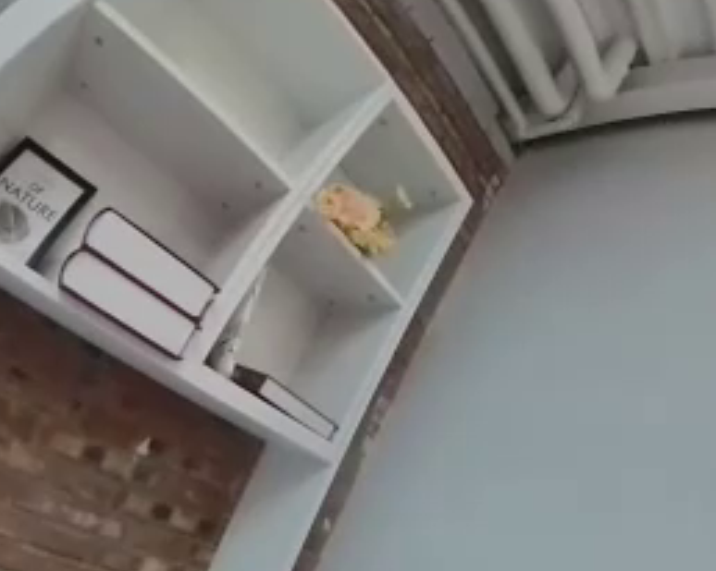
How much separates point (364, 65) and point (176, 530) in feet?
3.22

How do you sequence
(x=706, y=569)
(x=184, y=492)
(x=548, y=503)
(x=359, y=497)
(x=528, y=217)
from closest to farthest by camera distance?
(x=706, y=569)
(x=548, y=503)
(x=184, y=492)
(x=359, y=497)
(x=528, y=217)

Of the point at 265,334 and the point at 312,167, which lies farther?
the point at 265,334

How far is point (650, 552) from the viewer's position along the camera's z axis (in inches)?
18.85

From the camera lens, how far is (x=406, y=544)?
805 millimetres

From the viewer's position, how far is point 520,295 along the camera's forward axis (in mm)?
1121

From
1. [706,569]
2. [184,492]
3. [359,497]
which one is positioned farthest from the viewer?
[359,497]

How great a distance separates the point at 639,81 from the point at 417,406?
135.2 centimetres

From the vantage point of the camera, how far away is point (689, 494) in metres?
0.51

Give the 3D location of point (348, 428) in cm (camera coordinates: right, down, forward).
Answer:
(-2.2, 24.2, 70.2)

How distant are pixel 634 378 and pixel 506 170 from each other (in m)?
1.10

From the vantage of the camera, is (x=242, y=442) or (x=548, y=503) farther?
(x=242, y=442)

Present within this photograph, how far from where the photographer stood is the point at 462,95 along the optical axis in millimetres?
1508

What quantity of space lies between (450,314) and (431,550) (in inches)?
27.67

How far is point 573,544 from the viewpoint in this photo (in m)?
0.58

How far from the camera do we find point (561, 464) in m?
0.71

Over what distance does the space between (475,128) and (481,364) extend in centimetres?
92.3

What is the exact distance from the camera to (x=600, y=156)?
53.27 inches

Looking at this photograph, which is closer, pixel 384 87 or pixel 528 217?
pixel 384 87

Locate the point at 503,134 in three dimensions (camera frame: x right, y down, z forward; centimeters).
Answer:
(53.5, -61.3, 164.2)

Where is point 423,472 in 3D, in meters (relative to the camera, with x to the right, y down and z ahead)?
(0.147, 0.438, 0.916)

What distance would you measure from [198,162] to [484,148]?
112.5cm

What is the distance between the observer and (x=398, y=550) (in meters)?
0.81
